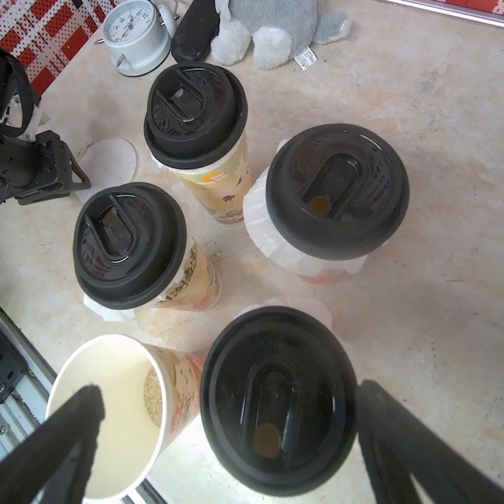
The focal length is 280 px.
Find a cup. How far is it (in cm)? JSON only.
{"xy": [128, 375], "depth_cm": 26.6}
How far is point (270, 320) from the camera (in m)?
0.163
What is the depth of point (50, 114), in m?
0.544
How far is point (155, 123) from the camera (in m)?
0.226
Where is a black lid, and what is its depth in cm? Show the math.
Location: (338, 187)
Endpoints: (287, 241), (385, 142)
Size in pixels = √((385 − 287)² + (241 − 142)²) = 139 px
Actual size ≈ 8.3 cm
Distance from the camera = focal length × actual size ÷ size in pixels = 280 × 8.3 ÷ 139 = 16.7 cm
